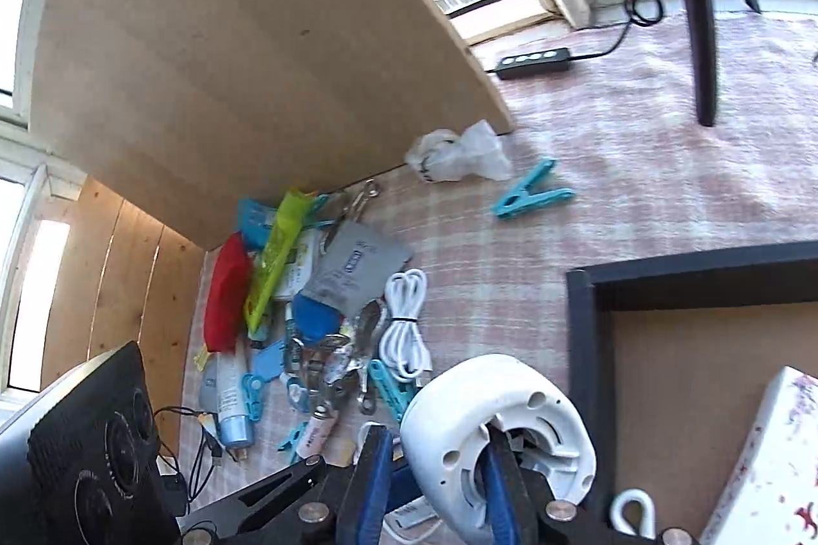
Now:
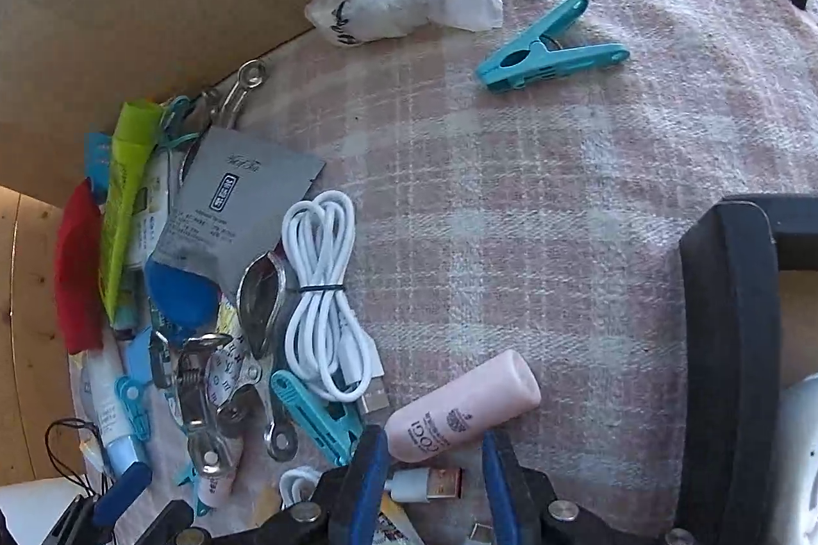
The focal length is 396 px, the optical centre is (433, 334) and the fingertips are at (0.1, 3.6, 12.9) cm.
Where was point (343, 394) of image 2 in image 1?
[408, 375]
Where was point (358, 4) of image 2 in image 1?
[435, 161]
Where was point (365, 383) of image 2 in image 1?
[420, 371]
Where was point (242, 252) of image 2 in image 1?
[362, 297]
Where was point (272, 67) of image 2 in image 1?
[383, 185]
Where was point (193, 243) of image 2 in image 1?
[332, 288]
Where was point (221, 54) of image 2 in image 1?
[350, 170]
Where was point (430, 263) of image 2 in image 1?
[463, 311]
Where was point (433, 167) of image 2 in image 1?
[469, 260]
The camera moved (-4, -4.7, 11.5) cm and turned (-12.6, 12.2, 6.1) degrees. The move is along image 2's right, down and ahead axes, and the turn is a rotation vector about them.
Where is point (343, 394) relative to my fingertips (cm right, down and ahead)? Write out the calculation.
In image 1: (408, 375)
Lens distortion: small
Corrected for the turn = (408, 375) rotated by (12.6, -12.2, -6.1) degrees = (321, 294)
Disparity in y = 294 - 394 = -100 px
Pixels from centre = 294 - 334 = -40 px
Depth = (focal length * move down - pixels from centre * move ahead) / disparity = (396 * (-4.7) - (-40) * 11.5) / (-100) = (-1861.2 - (-460)) / (-100) = -1401.2 / (-100) = 14.0 cm
Right of the camera = (x - centre x) * depth / focal length = (343 - 433) * 14.0 / 396 = -3.2 cm
Down from the camera = (y - centre y) * depth / focal length = (394 - 334) * 14.0 / 396 = 2.1 cm
From the fingertips = (right, down, depth) - fingertips = (-3.2, 2.1, 14.0) - (0.1, 3.6, 12.9) = (-3.3, -1.5, 1.1) cm
Is that point where the fingertips would close? maybe
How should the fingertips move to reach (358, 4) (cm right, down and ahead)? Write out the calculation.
In image 1: (435, 161)
Lens distortion: too large to triangulate
Depth ~ 11.6 cm
Right of the camera ~ -3.0 cm
Down from the camera ~ -13.3 cm
From the fingertips = (right, down, depth) - fingertips = (-3.0, -13.3, 11.6) - (0.1, 3.6, 12.9) = (-3.1, -16.9, -1.3) cm
Is that point where the fingertips would close? no
